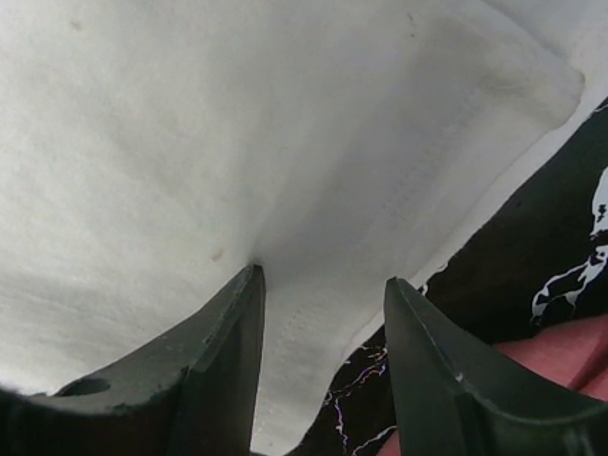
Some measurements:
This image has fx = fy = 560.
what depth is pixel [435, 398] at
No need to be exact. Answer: 8 cm
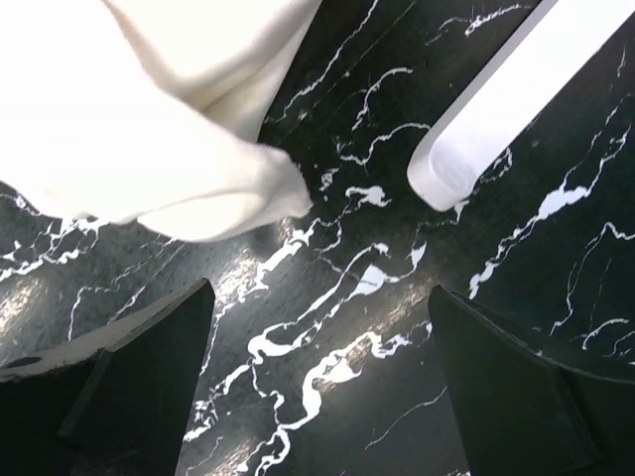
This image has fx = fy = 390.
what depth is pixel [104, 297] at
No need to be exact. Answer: 23 cm
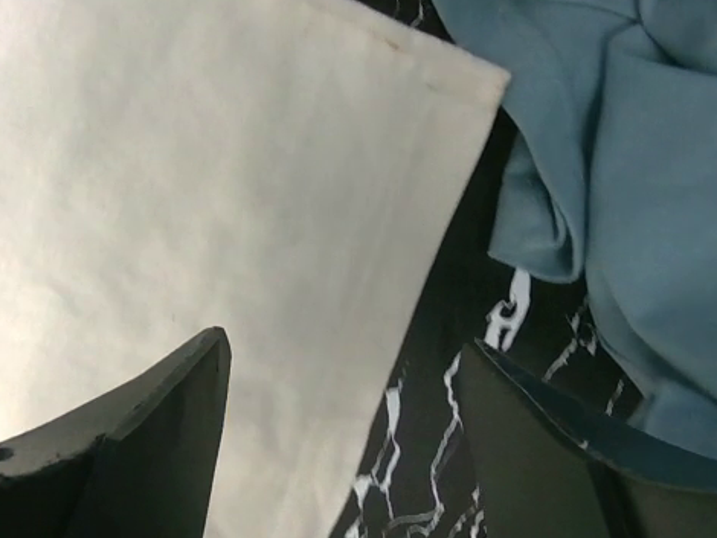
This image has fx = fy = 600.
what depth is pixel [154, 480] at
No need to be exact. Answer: 9 cm
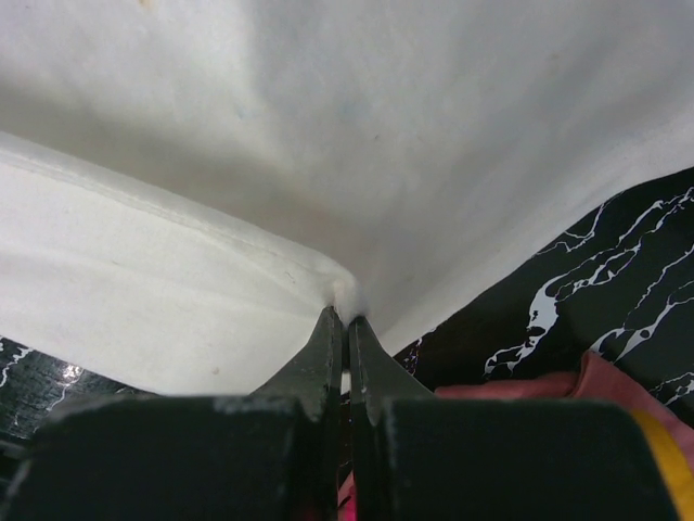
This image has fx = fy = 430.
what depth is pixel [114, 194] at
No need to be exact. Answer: 16 cm
